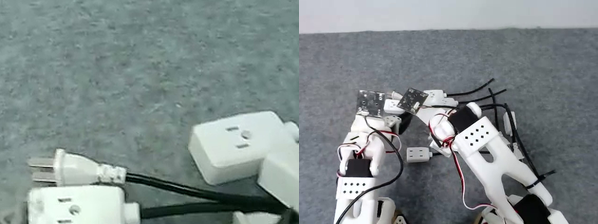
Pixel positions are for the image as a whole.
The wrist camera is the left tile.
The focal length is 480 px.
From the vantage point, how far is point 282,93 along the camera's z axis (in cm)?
29.9

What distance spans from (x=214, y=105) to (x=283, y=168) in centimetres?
7.1

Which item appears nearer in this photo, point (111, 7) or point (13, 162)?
point (13, 162)

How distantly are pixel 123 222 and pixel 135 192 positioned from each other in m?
0.03

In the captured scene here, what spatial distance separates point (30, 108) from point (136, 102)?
6.7 centimetres

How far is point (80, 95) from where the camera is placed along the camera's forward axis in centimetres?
30.1

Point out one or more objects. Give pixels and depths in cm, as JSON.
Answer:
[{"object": "single socket", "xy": [74, 220], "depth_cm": 22.7}]

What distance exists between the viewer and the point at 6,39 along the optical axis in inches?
13.19

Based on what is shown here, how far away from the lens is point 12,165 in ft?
0.88

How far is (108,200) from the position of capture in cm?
23.3

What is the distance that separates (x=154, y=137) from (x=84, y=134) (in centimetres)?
4.1

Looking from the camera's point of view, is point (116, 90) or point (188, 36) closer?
point (116, 90)

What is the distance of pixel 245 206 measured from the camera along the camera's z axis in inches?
9.59

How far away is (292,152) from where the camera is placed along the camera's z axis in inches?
9.56

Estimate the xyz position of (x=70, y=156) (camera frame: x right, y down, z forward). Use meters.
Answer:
(-0.042, 0.024, 0.249)

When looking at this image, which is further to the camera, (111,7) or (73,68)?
(111,7)

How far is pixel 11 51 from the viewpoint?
32.8 centimetres

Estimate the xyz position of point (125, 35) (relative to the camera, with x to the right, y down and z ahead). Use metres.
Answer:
(-0.017, -0.053, 0.335)
